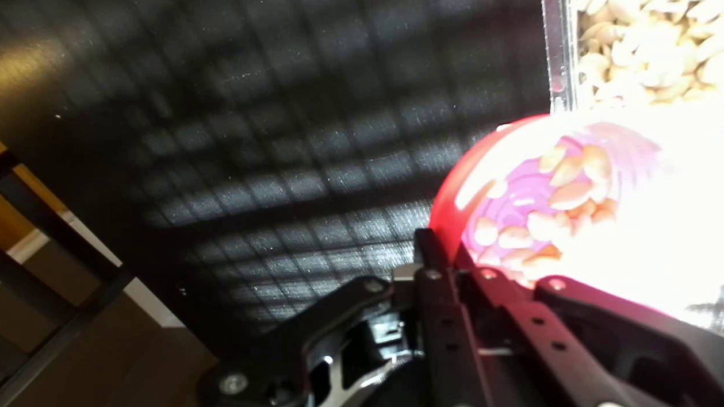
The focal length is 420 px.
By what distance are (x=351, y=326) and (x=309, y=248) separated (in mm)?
443

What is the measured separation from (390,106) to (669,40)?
202 millimetres

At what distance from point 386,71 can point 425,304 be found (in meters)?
0.287

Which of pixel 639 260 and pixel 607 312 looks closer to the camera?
pixel 607 312

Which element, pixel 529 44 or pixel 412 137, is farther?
pixel 412 137

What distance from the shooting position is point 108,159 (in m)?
0.534

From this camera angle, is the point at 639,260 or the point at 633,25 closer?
the point at 639,260

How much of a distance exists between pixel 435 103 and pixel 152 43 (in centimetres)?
27.1

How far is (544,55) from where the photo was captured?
0.316 metres

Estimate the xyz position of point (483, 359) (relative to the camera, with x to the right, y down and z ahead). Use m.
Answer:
(0.027, 0.034, 0.092)

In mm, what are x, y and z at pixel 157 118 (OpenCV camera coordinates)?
(-223, -93, 464)

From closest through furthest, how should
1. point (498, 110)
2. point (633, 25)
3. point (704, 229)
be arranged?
point (704, 229) → point (633, 25) → point (498, 110)

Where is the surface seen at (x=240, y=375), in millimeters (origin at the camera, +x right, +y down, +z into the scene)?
(-25, 35, 87)

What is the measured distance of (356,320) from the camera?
4.20 inches

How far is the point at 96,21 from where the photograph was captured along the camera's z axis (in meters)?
0.401

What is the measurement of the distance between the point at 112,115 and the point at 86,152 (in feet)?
0.306

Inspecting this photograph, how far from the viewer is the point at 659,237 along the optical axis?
187mm

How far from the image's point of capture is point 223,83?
409 mm

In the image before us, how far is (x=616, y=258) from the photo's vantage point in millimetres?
193

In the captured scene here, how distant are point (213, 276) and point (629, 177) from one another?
59.5 cm

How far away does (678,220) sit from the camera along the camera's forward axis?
18.2cm

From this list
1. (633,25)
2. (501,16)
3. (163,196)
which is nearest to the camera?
(633,25)

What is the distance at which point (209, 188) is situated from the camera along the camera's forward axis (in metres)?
0.519
